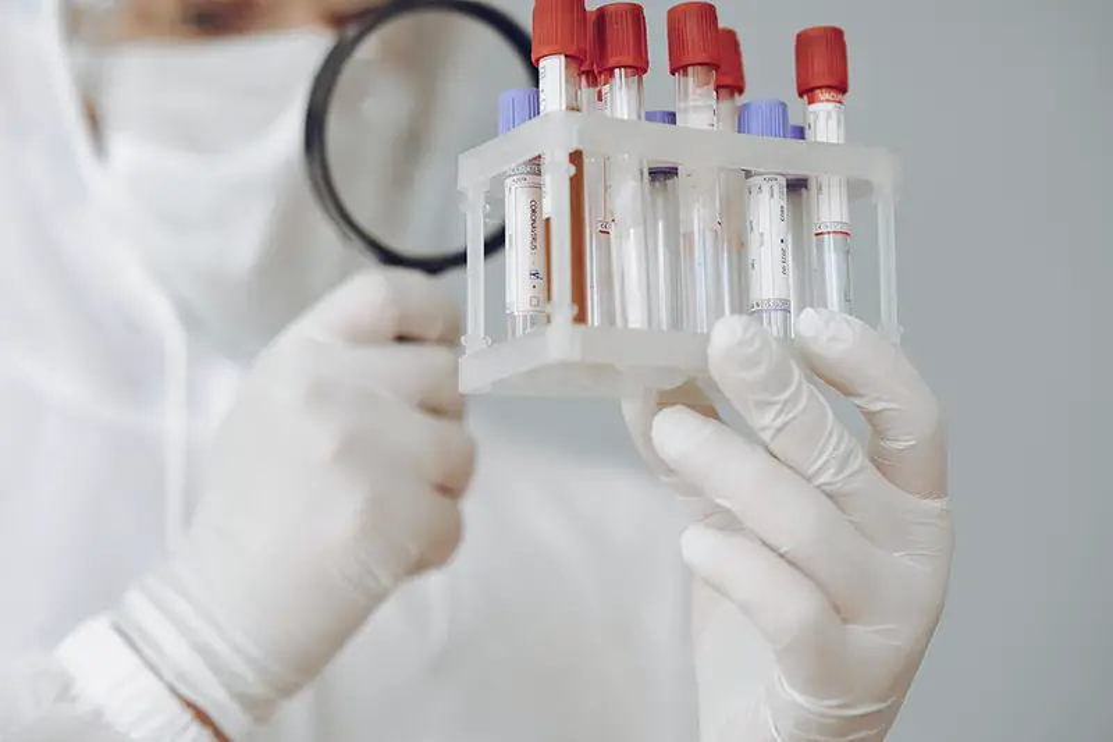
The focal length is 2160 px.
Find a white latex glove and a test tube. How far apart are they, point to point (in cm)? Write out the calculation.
White latex glove: at (312, 500), depth ≈ 78.7 cm
Test tube: at (597, 196), depth ≈ 73.0 cm
Difference in the image plane ≈ 14.8 cm
Depth difference = 78.7 - 73.0 = 5.7 cm
Total distance = √(difference in the image plane² + depth difference²) = √(14.8² + 5.7²) = 15.9 cm
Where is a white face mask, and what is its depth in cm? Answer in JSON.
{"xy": [223, 180], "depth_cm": 83.8}
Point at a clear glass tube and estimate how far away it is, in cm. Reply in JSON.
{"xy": [576, 267], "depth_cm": 72.0}
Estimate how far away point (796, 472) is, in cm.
76.4
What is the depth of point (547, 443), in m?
0.98
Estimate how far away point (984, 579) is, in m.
1.02
